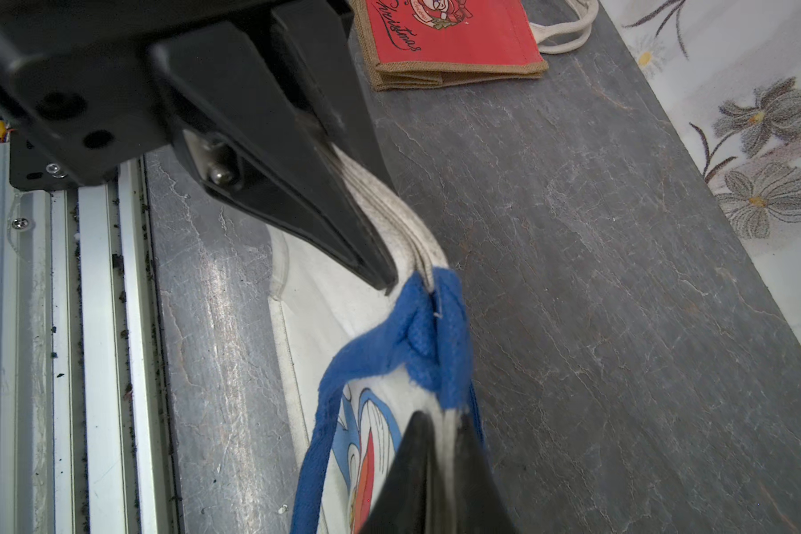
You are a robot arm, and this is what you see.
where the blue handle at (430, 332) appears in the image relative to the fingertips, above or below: above
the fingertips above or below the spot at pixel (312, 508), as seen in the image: above
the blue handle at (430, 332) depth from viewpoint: 90 millimeters
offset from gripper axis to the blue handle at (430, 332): 2 millimeters to the left, 29 millimeters up
